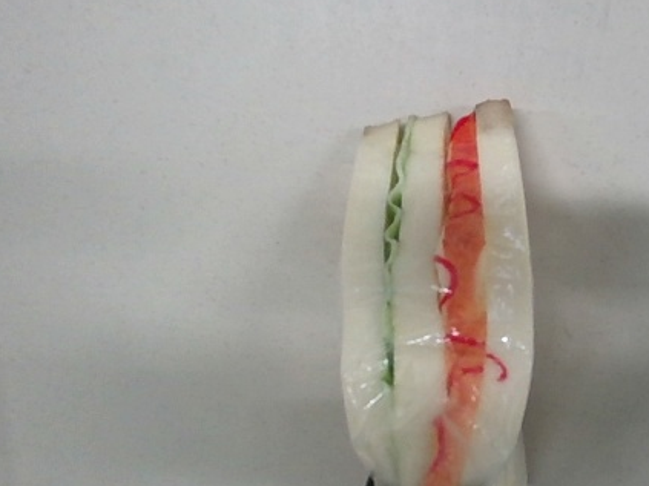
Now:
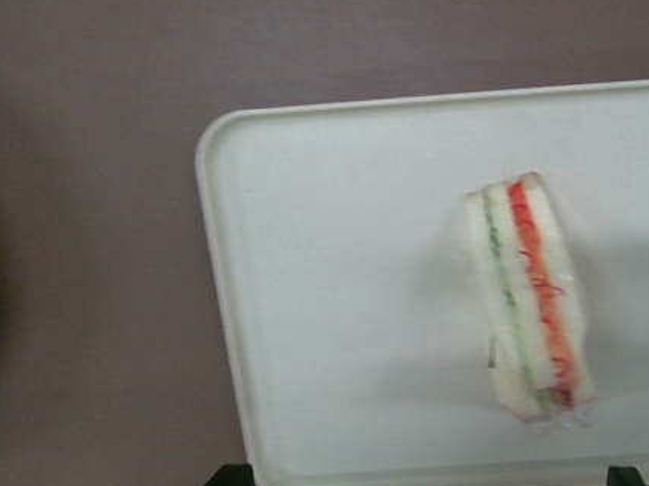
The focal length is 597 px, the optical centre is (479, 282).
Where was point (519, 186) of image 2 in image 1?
[471, 124]
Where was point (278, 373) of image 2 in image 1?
[16, 402]
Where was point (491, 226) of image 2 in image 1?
[403, 193]
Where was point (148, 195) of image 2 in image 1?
out of view
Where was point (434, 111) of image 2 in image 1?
out of view
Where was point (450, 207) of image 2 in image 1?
[341, 148]
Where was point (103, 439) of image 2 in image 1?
out of view
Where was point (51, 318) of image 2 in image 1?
out of view
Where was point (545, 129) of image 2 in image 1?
[539, 19]
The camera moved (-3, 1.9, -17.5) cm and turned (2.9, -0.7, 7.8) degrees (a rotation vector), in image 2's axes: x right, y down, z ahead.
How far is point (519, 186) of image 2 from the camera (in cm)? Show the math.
In image 1: (471, 124)
Lens distortion: small
Without the rotation = (471, 124) rotated by (-2.9, 0.7, -7.8) degrees = (459, 158)
Disparity in x = 459 − 519 = -60 px
Pixels from centre = 459 − 479 = -20 px
Depth = (focal length × move right − pixels from centre × move ahead) / disparity = (597 × (-3) − (-20) × (-17.5)) / (-60) = (-1791 − 350) / (-60) = -2141 / (-60) = 35.7 cm
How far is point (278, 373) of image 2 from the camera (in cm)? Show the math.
In image 1: (16, 402)
Lens distortion: small
Without the rotation = (16, 402) rotated by (-2.9, 0.7, -7.8) degrees = (44, 494)
Disparity in x = 44 − 278 = -234 px
Pixels from centre = 44 − 479 = -435 px
Depth = (focal length × move right − pixels from centre × move ahead) / disparity = (597 × (-3) − (-435) × (-17.5)) / (-234) = (-1791 − 7612.5) / (-234) = -9403.5 / (-234) = 40.2 cm
